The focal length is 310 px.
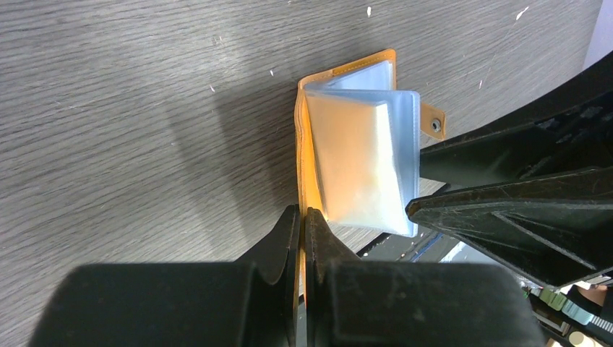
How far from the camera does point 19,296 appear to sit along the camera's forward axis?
13.0 cm

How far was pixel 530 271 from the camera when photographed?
15.1 centimetres

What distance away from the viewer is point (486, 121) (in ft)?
1.172

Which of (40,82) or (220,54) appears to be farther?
(220,54)

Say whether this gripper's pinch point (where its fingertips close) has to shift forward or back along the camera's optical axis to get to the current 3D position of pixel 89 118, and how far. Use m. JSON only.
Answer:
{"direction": "back", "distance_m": 0.024}

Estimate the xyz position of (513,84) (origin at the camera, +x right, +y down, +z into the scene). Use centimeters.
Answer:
(24.8, -10.8, 37.0)

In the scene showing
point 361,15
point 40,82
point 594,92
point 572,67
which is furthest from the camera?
point 572,67

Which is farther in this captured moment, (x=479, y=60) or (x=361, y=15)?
(x=479, y=60)

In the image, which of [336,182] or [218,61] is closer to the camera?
[218,61]

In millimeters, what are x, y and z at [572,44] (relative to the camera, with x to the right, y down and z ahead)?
(390, -191, 454)

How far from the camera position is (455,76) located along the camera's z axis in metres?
0.285

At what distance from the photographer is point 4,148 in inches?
4.43

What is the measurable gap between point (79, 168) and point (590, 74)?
0.748ft

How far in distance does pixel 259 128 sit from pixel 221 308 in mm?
151

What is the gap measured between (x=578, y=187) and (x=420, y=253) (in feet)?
0.836

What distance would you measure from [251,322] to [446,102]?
299 mm

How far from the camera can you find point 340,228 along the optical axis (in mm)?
253

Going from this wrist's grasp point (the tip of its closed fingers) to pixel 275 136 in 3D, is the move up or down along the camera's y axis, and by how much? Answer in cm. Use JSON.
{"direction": "up", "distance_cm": 4.1}

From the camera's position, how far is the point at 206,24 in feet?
0.462

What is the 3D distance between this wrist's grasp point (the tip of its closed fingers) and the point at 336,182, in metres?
0.038

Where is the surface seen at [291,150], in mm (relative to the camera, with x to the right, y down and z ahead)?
(-9, -15, 195)

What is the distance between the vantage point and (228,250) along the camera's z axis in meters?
0.190

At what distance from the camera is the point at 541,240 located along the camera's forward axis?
0.138 metres

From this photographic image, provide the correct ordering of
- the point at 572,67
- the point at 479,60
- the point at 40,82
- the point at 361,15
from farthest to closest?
1. the point at 572,67
2. the point at 479,60
3. the point at 361,15
4. the point at 40,82

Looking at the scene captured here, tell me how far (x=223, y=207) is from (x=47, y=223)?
0.078 meters

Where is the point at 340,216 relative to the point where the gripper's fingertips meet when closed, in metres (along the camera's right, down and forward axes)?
(0.024, 0.007, 0.037)

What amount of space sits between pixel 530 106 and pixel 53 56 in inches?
8.13
